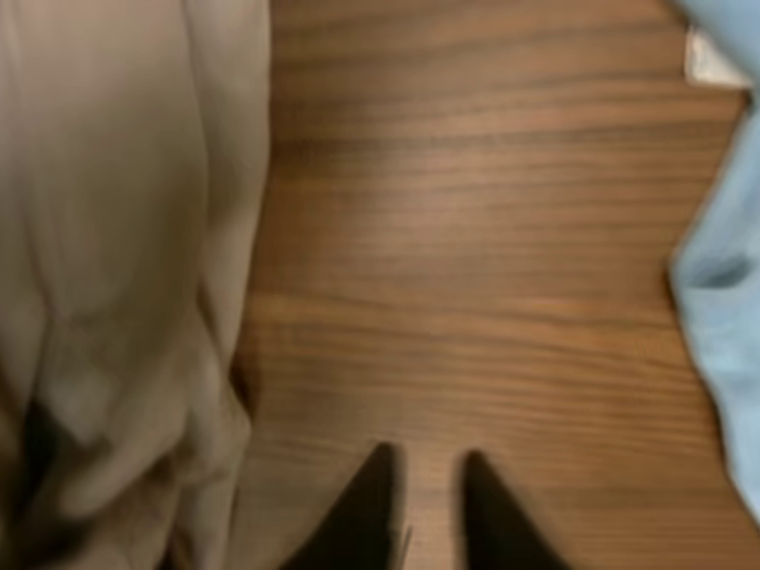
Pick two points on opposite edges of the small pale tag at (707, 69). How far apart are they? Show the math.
Actual span ≈ 1.6 cm
Endpoints: (693, 83), (724, 54)
Span in the image = √((724 − 693)² + (83 − 54)²) = 42 px
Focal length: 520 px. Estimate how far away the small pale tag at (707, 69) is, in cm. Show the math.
Distance from the camera = focal length × actual span ÷ span in the image = 520 × 1.6 ÷ 42 = 19.8 cm
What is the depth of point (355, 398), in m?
0.192
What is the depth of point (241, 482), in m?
0.192
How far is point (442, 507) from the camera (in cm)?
20.7
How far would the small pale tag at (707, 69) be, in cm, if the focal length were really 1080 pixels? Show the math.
Distance from the camera = focal length × actual span ÷ span in the image = 1080 × 1.6 ÷ 42 = 41.1 cm
